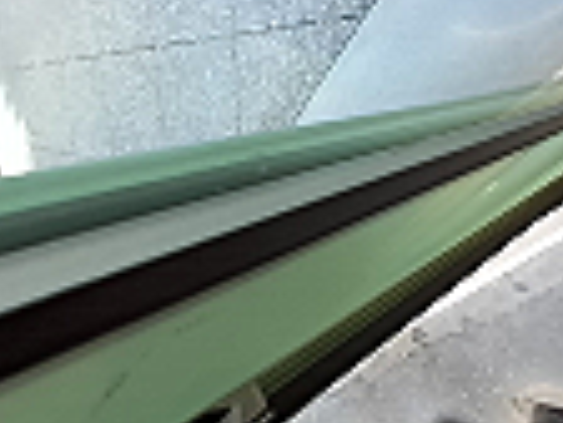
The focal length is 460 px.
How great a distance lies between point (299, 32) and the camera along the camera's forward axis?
44.10 inches

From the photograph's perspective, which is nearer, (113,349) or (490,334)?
(113,349)

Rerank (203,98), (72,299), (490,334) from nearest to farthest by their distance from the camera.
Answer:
(72,299) < (490,334) < (203,98)

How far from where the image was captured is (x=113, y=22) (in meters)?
1.485

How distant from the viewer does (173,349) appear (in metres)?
0.160

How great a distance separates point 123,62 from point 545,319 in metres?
1.435

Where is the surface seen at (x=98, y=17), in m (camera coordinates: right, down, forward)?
(-0.591, -0.630, 1.523)

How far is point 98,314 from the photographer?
5.17 inches

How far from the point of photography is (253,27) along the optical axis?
46.66 inches

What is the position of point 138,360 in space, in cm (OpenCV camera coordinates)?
(-4.6, 4.8, 15.1)

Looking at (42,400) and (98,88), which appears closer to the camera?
(42,400)

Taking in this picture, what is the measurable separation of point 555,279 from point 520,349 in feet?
0.607

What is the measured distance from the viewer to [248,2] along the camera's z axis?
1.166m

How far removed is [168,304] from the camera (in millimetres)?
145

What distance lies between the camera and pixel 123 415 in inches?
6.41

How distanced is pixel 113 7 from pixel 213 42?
416 millimetres

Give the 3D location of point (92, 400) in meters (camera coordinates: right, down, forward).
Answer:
(-0.059, 0.059, 0.149)

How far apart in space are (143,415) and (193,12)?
1286 millimetres

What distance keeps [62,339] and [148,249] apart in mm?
36

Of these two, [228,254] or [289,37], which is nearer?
[228,254]

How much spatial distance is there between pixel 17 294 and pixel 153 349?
0.045 metres

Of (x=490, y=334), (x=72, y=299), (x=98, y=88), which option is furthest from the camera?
(x=98, y=88)

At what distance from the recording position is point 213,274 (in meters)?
0.154
